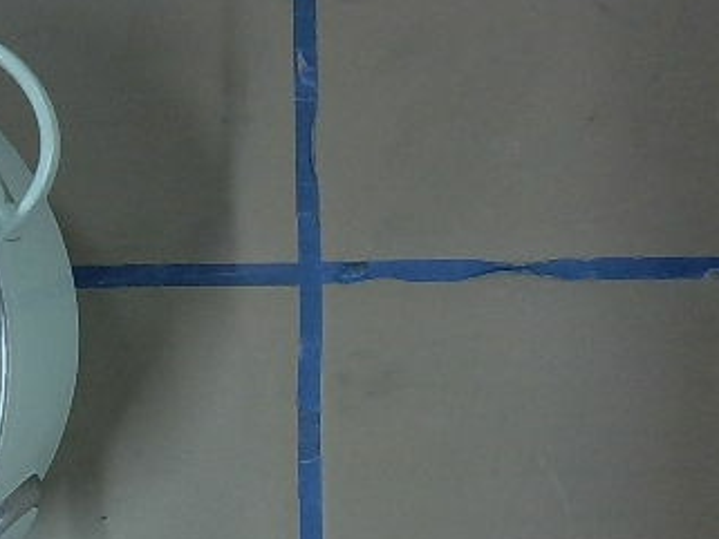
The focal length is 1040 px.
closer to camera: the spot at pixel 23,479 or the spot at pixel 283,41?

Depth-wise, of the spot at pixel 23,479 and the spot at pixel 283,41, the nearer is the spot at pixel 23,479.

Please tell me the depth of the spot at pixel 599,209 as seen from the camera.

The depth at the spot at pixel 599,209 is 46.7 cm.

Tell me the distance from the viewpoint to the spot at pixel 623,421.

Judging by eye, the spot at pixel 623,421 is 47.1 cm from the camera.

Estimate the true distance between the spot at pixel 350,74 and the spot at pixel 283,41.

distance from the spot at pixel 350,74 to the spot at pixel 283,41 is roughly 3.3 cm

